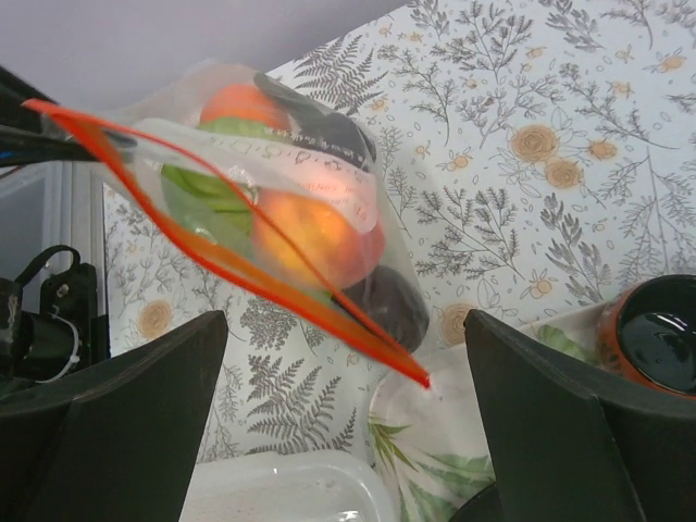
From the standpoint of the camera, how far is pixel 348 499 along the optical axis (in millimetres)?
251

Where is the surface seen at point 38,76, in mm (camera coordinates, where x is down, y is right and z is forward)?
(-223, -365, 498)

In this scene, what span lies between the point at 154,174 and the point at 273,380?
0.233m

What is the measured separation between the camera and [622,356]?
0.820 ft

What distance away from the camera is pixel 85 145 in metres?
0.173

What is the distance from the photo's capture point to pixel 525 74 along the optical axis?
41.5 cm

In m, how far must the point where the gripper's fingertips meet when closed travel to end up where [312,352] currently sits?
0.233

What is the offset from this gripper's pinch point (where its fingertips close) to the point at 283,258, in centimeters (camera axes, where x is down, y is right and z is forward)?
(-2.3, -3.1, 6.5)

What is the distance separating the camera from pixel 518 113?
1.317 ft

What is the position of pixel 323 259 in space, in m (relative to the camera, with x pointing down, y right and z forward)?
(-0.003, -0.013, 0.219)

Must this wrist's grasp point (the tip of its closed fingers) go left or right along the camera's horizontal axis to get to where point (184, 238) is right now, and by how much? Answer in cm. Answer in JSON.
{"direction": "left", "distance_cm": 7.4}

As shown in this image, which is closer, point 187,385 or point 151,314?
point 187,385

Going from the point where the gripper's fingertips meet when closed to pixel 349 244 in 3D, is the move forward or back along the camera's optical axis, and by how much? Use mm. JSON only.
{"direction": "forward", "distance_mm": 72}

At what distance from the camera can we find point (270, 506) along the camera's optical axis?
0.329 meters

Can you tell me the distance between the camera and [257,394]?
37.4 centimetres

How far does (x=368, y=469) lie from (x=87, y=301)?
0.379 m

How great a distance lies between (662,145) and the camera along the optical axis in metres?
0.352

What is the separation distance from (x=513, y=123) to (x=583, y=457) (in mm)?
383

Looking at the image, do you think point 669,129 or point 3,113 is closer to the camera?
point 3,113

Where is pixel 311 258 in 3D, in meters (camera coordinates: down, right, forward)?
(-0.004, -0.019, 0.217)

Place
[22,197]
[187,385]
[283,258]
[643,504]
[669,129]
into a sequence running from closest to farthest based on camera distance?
[643,504] < [187,385] < [283,258] < [669,129] < [22,197]

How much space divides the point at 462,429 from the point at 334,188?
0.206 metres

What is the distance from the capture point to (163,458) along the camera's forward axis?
0.326ft

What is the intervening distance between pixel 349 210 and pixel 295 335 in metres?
0.192

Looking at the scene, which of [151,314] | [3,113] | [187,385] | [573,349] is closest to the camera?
[187,385]

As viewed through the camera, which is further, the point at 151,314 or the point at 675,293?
the point at 151,314

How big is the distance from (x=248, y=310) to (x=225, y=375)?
63 mm
